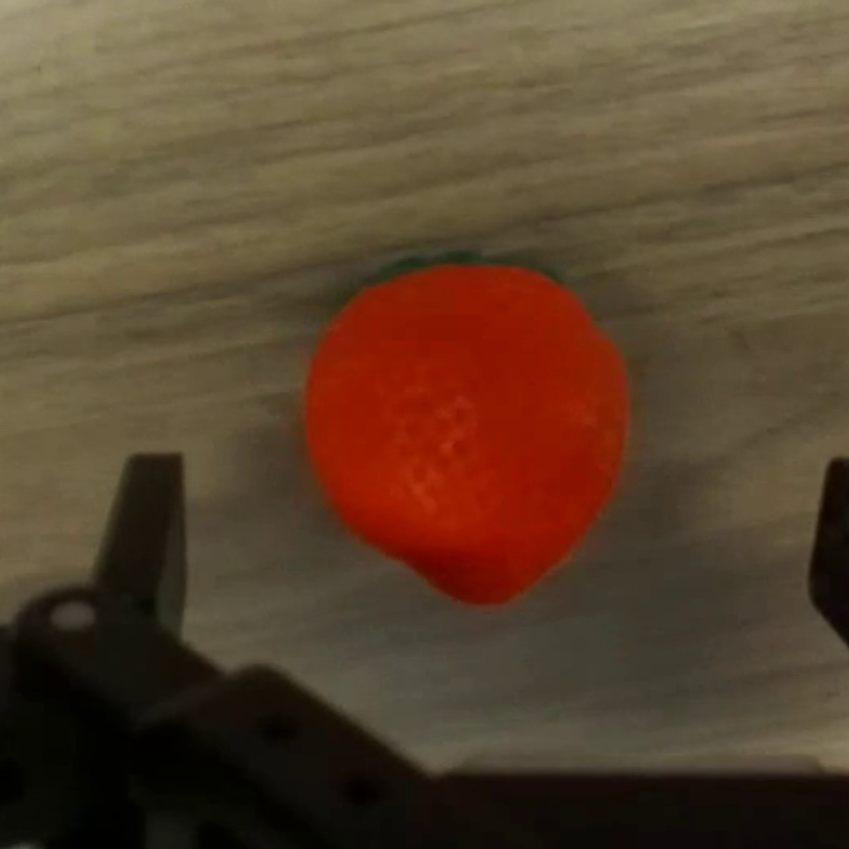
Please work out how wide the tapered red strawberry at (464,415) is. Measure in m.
Close to 0.044 metres.
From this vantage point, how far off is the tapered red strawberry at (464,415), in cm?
That's 15.2 centimetres.
